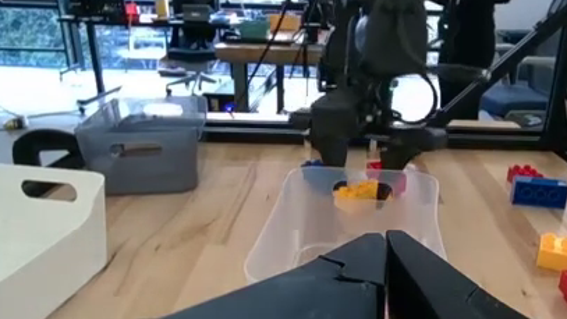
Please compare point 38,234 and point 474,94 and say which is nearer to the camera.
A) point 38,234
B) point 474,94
A
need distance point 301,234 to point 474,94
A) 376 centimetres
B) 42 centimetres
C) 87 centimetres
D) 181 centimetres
B
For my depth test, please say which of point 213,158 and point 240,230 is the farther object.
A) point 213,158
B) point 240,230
A
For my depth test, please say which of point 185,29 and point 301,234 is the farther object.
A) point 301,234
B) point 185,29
B
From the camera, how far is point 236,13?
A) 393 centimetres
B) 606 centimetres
A
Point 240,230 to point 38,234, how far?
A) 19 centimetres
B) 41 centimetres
A
